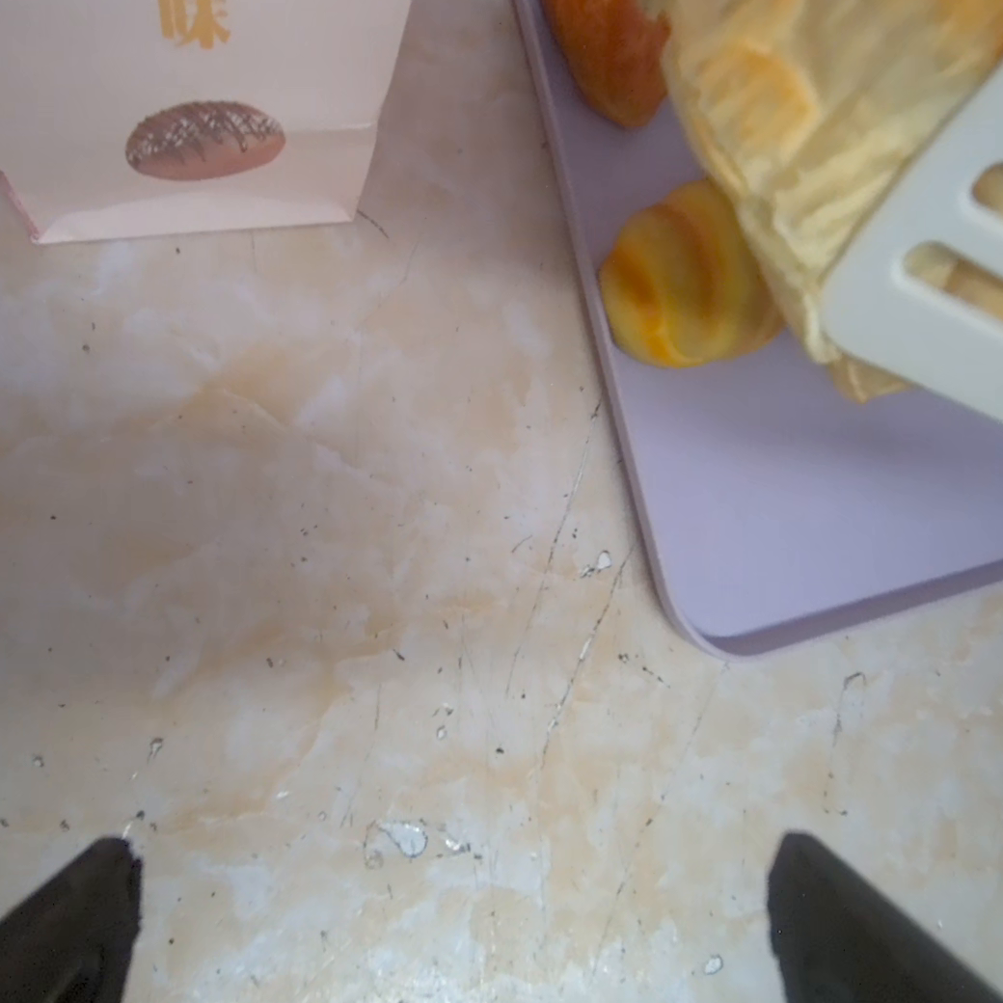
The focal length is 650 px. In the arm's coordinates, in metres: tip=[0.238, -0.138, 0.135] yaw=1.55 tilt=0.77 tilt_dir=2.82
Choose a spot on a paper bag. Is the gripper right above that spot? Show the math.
Paper bag: at (166, 83)
Where the gripper would land: (337, 776)
Offset right in the picture: about -0.059 m
Offset up in the picture: about 0.158 m
Picture right, in the arm's axes = (cos(yaw), sin(yaw)) = (cos(1.55), sin(1.55)) = (0.021, 1.000)
Picture up, in the arm's axes = (-sin(yaw), cos(yaw)) = (-1.000, 0.021)
Move = offset right * picture right + offset up * picture up = -0.059 * (0.021, 1.000) + 0.158 * (-1.000, 0.021) = (-0.159, -0.056) m
Target = tip + move = (0.238, -0.138) + (-0.159, -0.056) = (0.079, -0.194) m
Distance to move = sqrt((-0.159)^2 + (-0.056)^2) = 0.169 m
Lined up (within 0.02 m)? 0.169 >= 0.02, so no
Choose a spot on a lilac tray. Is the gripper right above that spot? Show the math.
Lilac tray: at (817, 515)
Where the gripper would land: (337, 776)
Offset right in the picture: about 0.206 m
Offset up in the picture: about 0.094 m
Picture right, in the arm's axes = (cos(yaw), sin(yaw)) = (cos(1.55), sin(1.55)) = (0.021, 1.000)
Picture up, in the arm's axes = (-sin(yaw), cos(yaw)) = (-1.000, 0.021)
Move = offset right * picture right + offset up * picture up = 0.206 * (0.021, 1.000) + 0.094 * (-1.000, 0.021) = (-0.090, 0.208) m
Target = tip + move = (0.238, -0.138) + (-0.090, 0.208) = (0.148, 0.070) m
Distance to move = sqrt((-0.090)^2 + 0.208^2) = 0.227 m
Lined up (within 0.02 m)? 0.227 >= 0.02, so no
